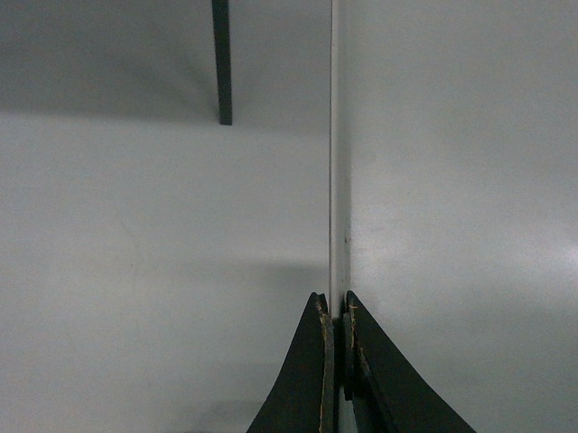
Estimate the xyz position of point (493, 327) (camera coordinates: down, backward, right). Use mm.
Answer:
(30, -107, 59)

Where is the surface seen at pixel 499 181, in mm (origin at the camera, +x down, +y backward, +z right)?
(-15, -121, 68)

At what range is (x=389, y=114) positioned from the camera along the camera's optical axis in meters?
0.122

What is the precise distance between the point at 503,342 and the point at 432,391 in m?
0.055

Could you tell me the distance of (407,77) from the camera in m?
0.127

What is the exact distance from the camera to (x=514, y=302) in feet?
0.363

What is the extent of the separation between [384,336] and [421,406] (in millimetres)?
18

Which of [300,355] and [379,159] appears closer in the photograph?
[300,355]

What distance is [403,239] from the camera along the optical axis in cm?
11.1

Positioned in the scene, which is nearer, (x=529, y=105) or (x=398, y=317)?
(x=398, y=317)

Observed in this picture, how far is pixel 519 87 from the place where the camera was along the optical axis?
5.27 inches

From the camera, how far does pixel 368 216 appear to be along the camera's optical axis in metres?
0.115

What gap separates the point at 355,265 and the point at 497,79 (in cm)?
9.0

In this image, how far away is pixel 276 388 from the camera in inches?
2.61

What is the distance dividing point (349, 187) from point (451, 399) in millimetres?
69

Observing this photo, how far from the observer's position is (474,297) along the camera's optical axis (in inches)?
4.27

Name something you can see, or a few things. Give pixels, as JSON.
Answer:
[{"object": "dark table leg", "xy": [221, 63]}]

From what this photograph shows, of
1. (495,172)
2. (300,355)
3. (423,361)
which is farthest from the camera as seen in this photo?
(495,172)
